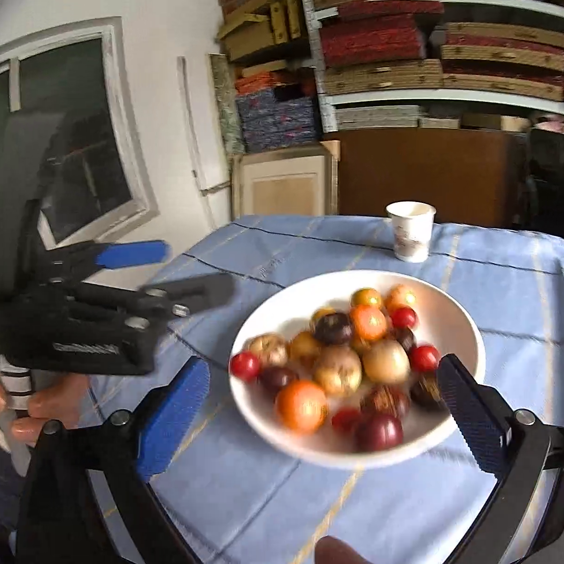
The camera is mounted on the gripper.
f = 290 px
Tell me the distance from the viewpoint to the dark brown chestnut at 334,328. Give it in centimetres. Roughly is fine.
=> About 26 cm.
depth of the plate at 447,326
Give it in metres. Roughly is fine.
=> About 0.29 m.
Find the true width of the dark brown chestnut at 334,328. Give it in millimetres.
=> About 35 mm.
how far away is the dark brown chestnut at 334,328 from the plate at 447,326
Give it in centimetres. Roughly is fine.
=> About 13 cm.
